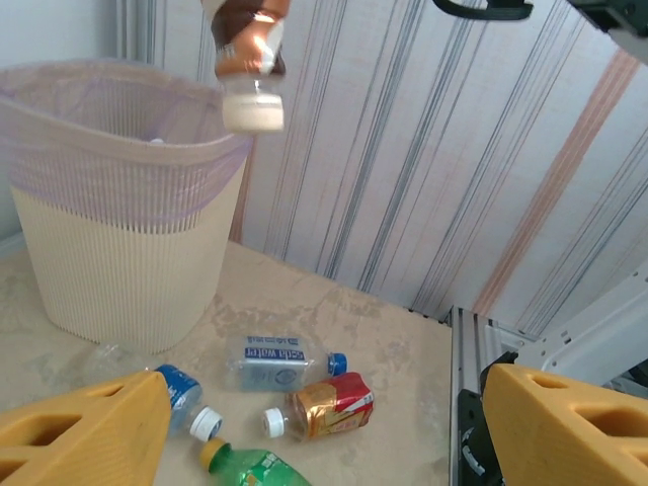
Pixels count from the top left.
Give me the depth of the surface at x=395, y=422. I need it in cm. Approximately 52.2 cm.
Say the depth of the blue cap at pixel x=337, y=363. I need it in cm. Maybe 53.0 cm.
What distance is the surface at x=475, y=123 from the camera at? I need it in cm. Approximately 62.6 cm.
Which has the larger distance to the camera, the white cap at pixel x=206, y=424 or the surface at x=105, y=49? The surface at x=105, y=49, it's more distant.
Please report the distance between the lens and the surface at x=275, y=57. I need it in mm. Maybe 200 mm.
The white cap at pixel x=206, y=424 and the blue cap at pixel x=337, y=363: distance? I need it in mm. Straight line: 188 mm.
